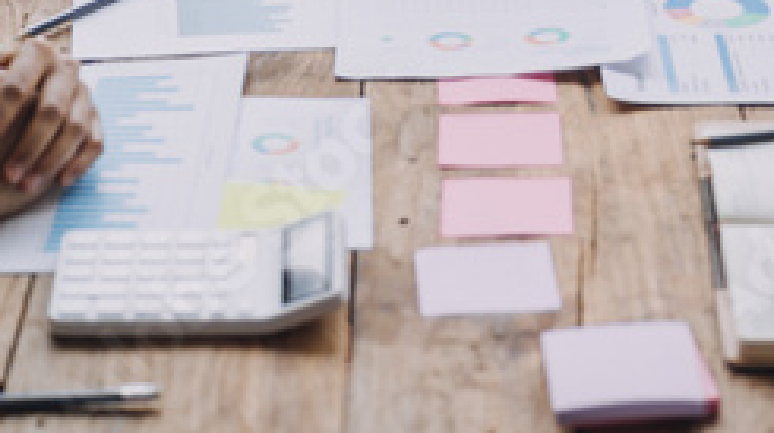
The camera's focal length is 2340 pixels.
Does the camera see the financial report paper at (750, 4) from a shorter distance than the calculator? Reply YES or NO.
NO
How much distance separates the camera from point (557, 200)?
1.45 m
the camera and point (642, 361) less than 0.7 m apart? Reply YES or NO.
NO
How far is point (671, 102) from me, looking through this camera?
1.53 m
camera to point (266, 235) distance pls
1.40 m
